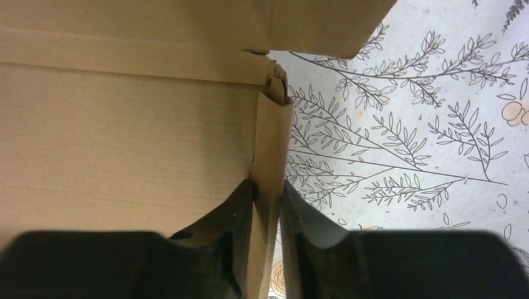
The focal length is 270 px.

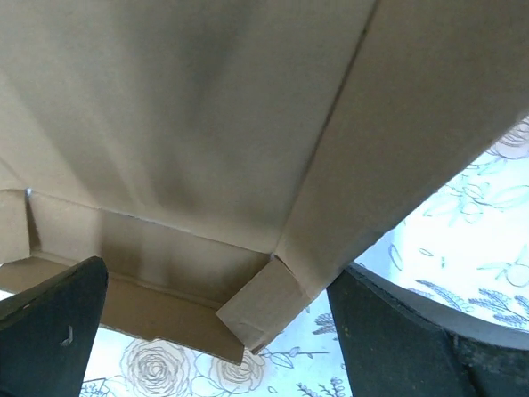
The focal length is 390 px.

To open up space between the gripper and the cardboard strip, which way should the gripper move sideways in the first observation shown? right
